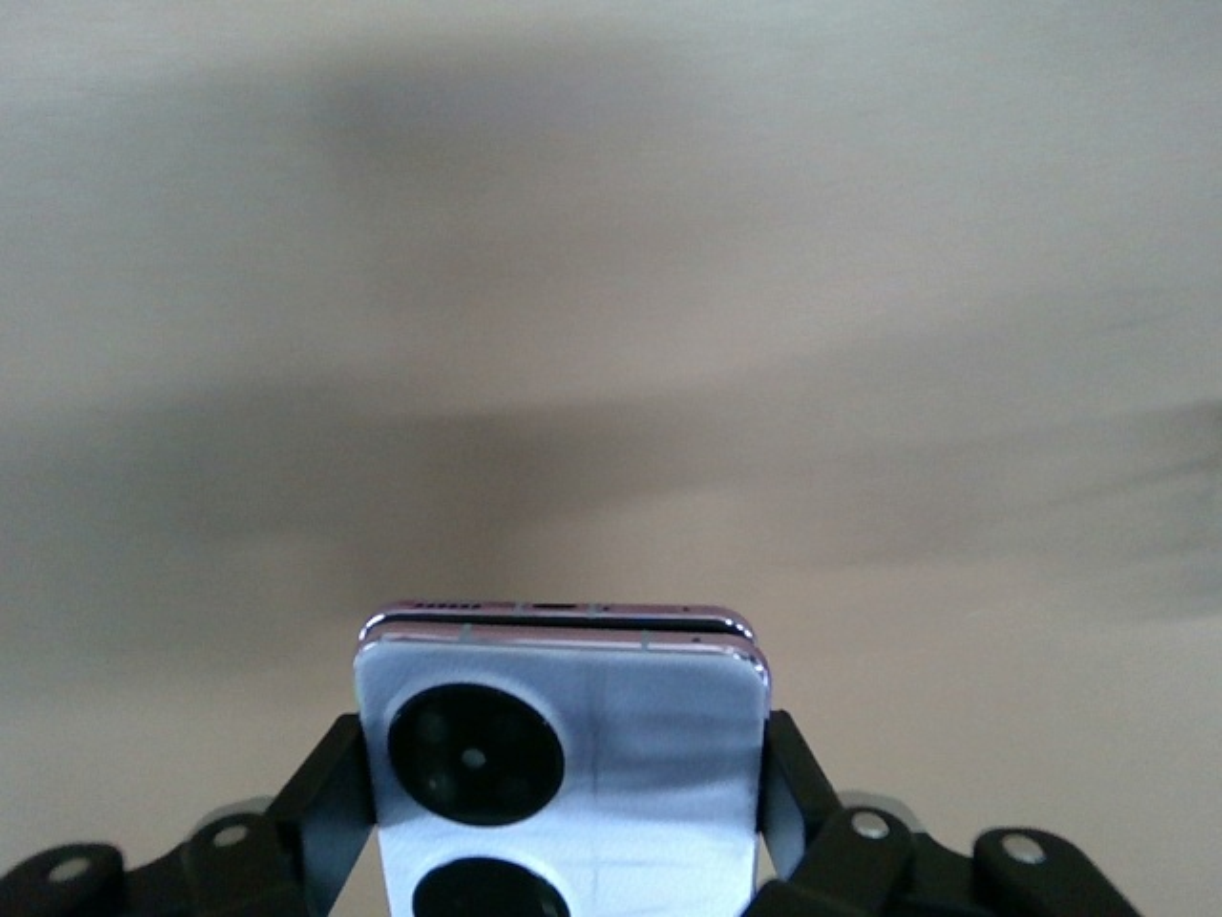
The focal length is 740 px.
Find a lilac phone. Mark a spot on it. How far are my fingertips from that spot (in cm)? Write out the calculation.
Where the fingertips would meet: at (566, 730), depth ~ 16.4 cm
Lilac phone: at (558, 755), depth ~ 13.5 cm
Forward = object depth - fingertip depth = 13.5 - 16.4 = -2.9 cm
Right of the fingertips ~ 0.0 cm
Down from the fingertips ~ -0.6 cm
Total distance = sqrt(forward**2 + right**2 + down**2) = sqrt((-2.9)**2 + 0.0**2 + (-0.6)**2) = 3.0 cm
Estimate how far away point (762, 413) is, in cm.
26.2
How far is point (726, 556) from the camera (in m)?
0.294
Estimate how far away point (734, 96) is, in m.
0.210
